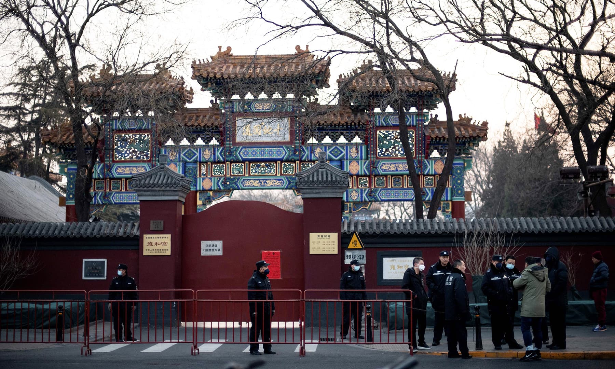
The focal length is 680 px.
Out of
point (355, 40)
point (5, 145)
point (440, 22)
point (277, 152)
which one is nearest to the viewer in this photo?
point (440, 22)

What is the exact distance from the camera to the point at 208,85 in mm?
22656

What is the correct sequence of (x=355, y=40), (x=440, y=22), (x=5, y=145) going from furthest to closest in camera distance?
(x=5, y=145), (x=355, y=40), (x=440, y=22)

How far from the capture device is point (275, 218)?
16.5 m

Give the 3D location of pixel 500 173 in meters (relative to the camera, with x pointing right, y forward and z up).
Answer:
(12.05, 42.69, 0.72)

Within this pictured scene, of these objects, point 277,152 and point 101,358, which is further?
point 277,152

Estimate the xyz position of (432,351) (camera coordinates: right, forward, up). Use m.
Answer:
(2.18, 11.86, -2.90)

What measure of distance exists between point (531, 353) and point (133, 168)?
50.0ft

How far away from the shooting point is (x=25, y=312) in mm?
15250

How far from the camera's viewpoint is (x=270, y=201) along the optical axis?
237 ft

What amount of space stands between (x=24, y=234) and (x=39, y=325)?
10.5 feet

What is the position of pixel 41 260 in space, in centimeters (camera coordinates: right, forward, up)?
(-681, 1748, -195)

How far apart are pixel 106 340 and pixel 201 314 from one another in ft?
11.0

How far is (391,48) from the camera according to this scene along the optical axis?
17656 millimetres

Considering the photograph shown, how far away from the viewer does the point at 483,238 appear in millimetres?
16766

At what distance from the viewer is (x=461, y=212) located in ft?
72.0

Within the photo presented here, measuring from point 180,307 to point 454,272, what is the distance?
24.9 feet

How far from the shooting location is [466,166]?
74.6 ft

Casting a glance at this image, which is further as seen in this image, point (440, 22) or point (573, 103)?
point (573, 103)

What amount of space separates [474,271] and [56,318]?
31.8 ft

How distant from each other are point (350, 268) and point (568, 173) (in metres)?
8.46

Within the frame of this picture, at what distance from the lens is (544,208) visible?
118 ft

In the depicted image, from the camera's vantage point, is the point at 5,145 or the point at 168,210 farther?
the point at 5,145
